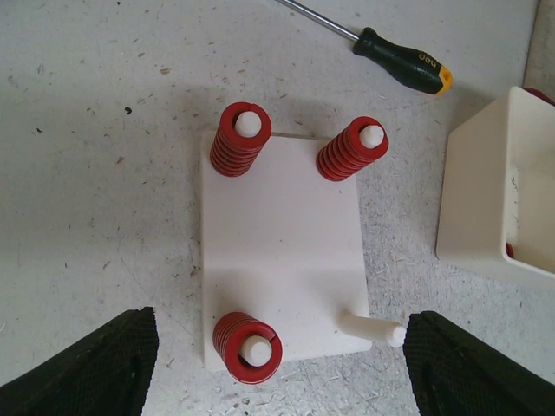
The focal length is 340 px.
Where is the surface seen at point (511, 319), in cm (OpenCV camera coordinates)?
(21.2, 9.9, 31.0)

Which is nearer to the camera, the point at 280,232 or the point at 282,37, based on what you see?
the point at 280,232

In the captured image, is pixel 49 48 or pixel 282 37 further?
pixel 282 37

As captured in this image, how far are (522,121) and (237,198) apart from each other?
260 millimetres

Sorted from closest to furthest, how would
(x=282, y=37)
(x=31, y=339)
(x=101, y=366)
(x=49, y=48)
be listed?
(x=101, y=366) < (x=31, y=339) < (x=49, y=48) < (x=282, y=37)

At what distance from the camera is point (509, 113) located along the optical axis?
10.07 inches

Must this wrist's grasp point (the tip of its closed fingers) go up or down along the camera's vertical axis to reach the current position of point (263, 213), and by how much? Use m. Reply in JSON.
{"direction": "up", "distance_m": 0.033}

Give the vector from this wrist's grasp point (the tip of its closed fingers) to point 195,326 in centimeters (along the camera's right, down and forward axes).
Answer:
(-5.8, 4.1, 12.6)

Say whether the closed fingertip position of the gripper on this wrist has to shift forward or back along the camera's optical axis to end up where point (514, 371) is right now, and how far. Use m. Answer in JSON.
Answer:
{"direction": "back", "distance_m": 0.033}

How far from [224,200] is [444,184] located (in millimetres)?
206

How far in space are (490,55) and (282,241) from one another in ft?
1.11

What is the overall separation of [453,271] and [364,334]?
138mm

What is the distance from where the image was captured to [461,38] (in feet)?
1.22

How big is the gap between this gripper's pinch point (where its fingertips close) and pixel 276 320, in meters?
0.14

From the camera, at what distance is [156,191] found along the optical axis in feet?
0.76

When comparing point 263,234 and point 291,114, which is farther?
point 291,114

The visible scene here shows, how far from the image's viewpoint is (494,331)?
301 mm

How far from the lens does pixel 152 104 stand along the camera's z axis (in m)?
0.24

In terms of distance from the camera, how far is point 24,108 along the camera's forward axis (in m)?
0.21

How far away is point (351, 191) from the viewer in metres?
0.27

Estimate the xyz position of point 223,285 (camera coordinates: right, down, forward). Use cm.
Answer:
(-3.9, 4.7, 21.9)

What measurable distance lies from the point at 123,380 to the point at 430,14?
430mm

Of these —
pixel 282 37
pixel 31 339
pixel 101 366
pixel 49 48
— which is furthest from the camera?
pixel 282 37

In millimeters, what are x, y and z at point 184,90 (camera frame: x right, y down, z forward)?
(-74, -91, 252)

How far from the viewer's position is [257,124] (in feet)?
0.61

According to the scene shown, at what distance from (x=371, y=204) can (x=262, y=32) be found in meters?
0.17

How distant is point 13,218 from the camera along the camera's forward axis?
0.20 m
